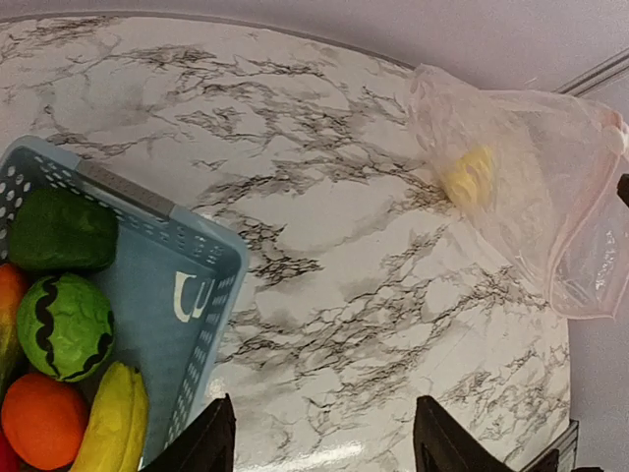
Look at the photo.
From the camera's viewpoint, the closer of pixel column 78, row 188 and pixel column 413, row 243 is pixel column 78, row 188.
Along the camera's viewing axis, pixel column 416, row 31 is 43.3 centimeters out.
The camera's distance to pixel column 83, row 303 comes out to 18.4 centimeters.
Measured point to point, pixel column 78, row 188 and pixel column 208, row 322 are 14.9 centimeters apart.
